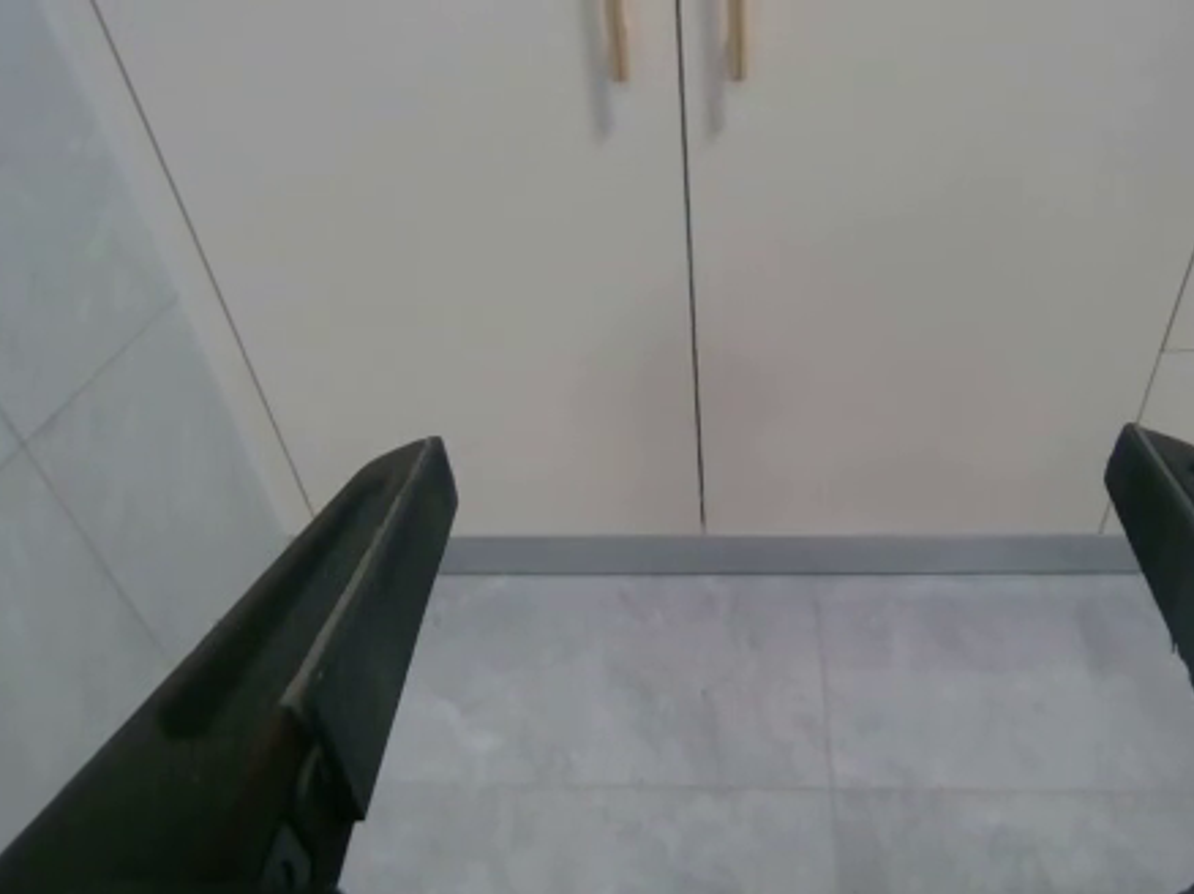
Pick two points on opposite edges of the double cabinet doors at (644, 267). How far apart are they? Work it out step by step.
Physical span ≈ 80.2 cm
Endpoints: (211, 267), (1184, 267)
Span in the image = 1184 - 211 = 973 px
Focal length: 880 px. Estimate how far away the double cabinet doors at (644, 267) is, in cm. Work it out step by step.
Depth = focal length * physical span / span in the image = 880 * 80.2 / 973 = 72.5 cm
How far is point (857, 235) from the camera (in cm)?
70.7
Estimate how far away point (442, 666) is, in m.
0.938
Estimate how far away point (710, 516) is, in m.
0.914
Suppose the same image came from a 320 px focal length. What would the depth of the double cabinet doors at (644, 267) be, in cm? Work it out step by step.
Depth = focal length * physical span / span in the image = 320 * 80.2 / 973 = 26.4 cm
